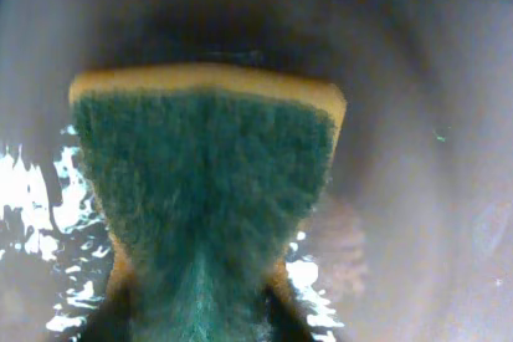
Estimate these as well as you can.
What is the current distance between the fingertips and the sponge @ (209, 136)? 41 millimetres
